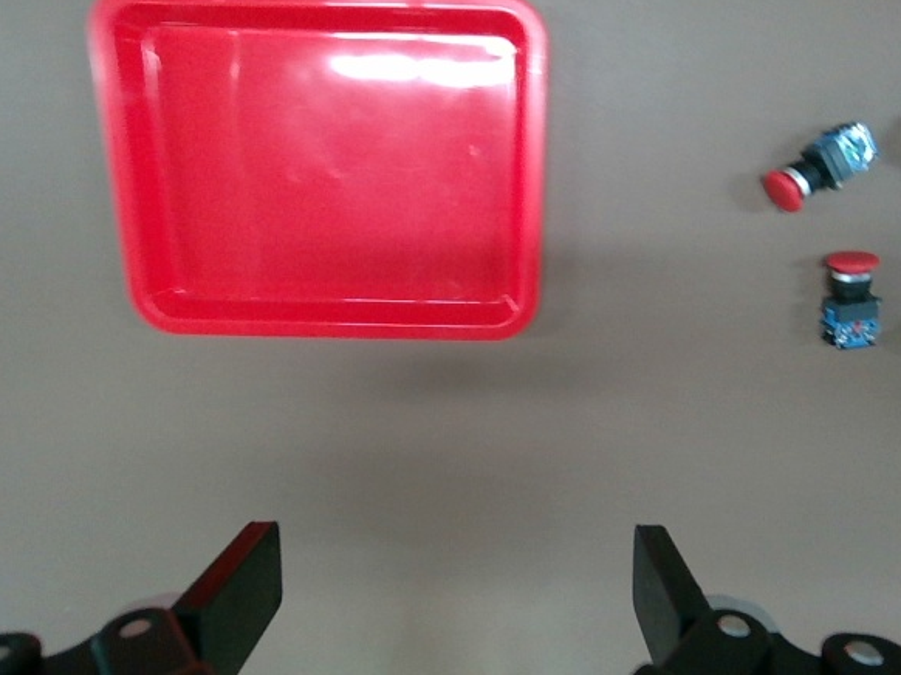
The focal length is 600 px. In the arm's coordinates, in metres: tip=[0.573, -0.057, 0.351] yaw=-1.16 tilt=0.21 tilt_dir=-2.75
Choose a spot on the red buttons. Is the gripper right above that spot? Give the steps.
Red buttons: at (818, 167)
Going straight down, the gripper lands at: (486, 260)
Offset right in the picture: about 0.263 m
Offset up in the picture: about 0.074 m
Picture right, in the arm's axes = (cos(yaw), sin(yaw)) = (cos(-1.16), sin(-1.16)) = (0.399, -0.917)
Picture up, in the arm's axes = (-sin(yaw), cos(yaw)) = (0.917, 0.399)
Move = offset right * picture right + offset up * picture up = 0.263 * (0.399, -0.917) + 0.074 * (0.917, 0.399) = (0.173, -0.212) m
New position = tip + move = (0.573, -0.057) + (0.173, -0.212) = (0.746, -0.269) m
Length of the move = sqrt(0.173^2 + (-0.212)^2) = 0.274 m
Lined up (within 0.02 m)? 0.274 >= 0.02, so no
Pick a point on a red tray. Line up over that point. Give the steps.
Red tray: at (315, 164)
Going straight down, the gripper lands at: (486, 260)
Offset right in the picture: about -0.136 m
Offset up in the picture: about 0.081 m
Picture right, in the arm's axes = (cos(yaw), sin(yaw)) = (cos(-1.16), sin(-1.16)) = (0.399, -0.917)
Picture up, in the arm's axes = (-sin(yaw), cos(yaw)) = (0.917, 0.399)
Move = offset right * picture right + offset up * picture up = -0.136 * (0.399, -0.917) + 0.081 * (0.917, 0.399) = (0.020, 0.157) m
New position = tip + move = (0.573, -0.057) + (0.020, 0.157) = (0.593, 0.100) m
Length of the move = sqrt(0.020^2 + 0.157^2) = 0.158 m
Lined up before the move (within 0.02 m)? 0.158 >= 0.02, so no
